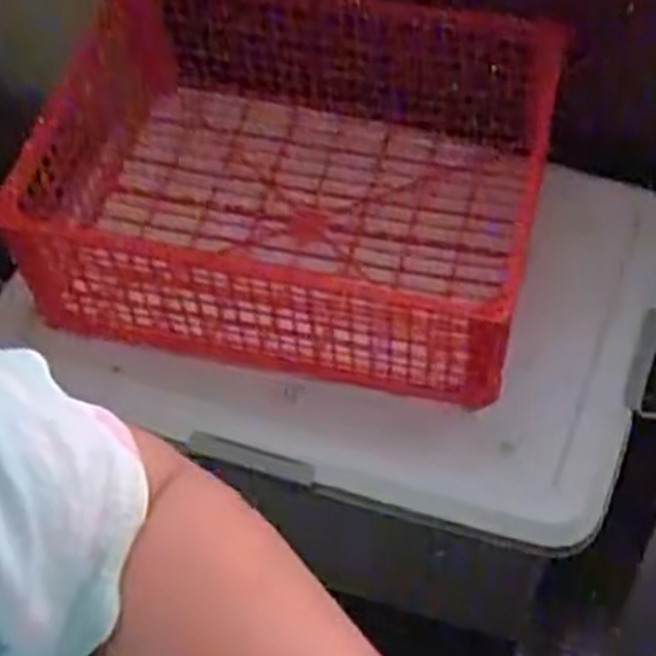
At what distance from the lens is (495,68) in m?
1.035

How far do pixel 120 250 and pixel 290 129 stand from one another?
0.258 metres

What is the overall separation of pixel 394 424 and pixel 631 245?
0.351m

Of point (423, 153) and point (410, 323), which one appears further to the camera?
point (423, 153)

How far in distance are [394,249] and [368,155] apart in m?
0.099

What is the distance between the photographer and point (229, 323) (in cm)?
97.8

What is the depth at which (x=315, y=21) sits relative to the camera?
1.106 meters

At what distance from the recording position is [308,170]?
1120 mm

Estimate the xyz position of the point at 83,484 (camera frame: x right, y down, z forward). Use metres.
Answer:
(-0.075, 0.048, 0.326)

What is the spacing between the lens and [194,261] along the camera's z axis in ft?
3.158

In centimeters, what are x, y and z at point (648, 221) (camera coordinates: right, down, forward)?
(33.8, -11.2, 110.7)

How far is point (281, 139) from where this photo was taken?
3.694 ft

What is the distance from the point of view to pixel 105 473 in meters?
0.334

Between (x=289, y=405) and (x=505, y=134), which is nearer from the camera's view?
(x=289, y=405)

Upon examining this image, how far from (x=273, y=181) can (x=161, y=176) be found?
0.111 metres

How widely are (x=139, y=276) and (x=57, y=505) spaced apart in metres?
0.669

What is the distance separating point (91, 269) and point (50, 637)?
0.679 metres

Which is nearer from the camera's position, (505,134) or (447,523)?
(447,523)

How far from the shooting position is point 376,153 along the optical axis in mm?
1100

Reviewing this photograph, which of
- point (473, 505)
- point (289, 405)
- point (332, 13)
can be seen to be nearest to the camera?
point (473, 505)

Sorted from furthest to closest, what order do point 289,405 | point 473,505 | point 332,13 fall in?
point 332,13 > point 289,405 > point 473,505

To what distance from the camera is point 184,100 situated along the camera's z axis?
3.725ft

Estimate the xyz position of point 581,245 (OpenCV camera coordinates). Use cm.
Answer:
(27.3, -8.8, 113.2)
